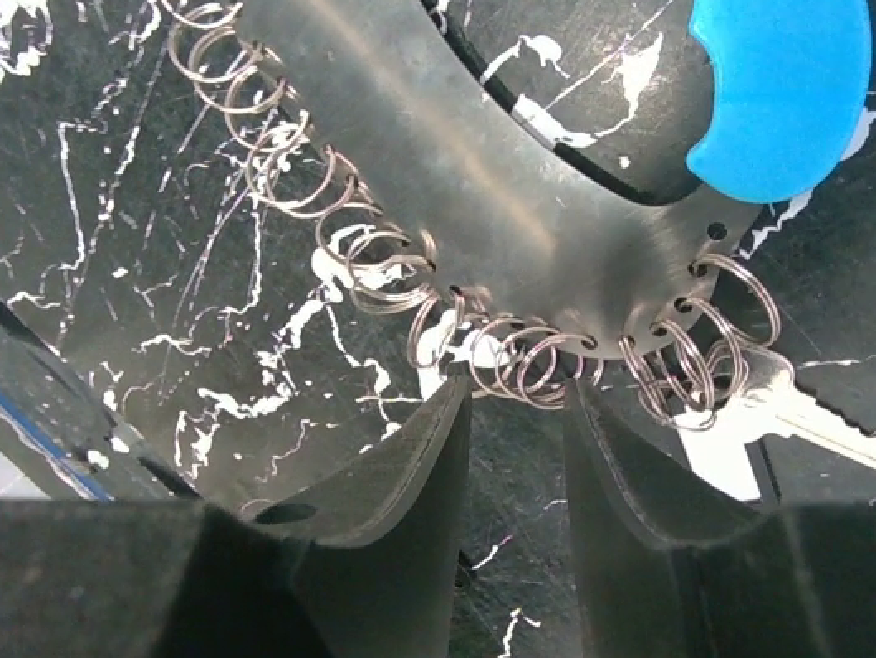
In a y-up frame laid over the photo, is the y component of the offset vector from the blue clip toward the silver key at (765, 406) negative or positive?

negative

Discarding the one that sits higher in the picture, which of the silver key at (765, 406) or the blue clip is kept?

the silver key

For someone behind the camera facing the same way, is the silver key at (765, 406) on their right-hand side?

yes

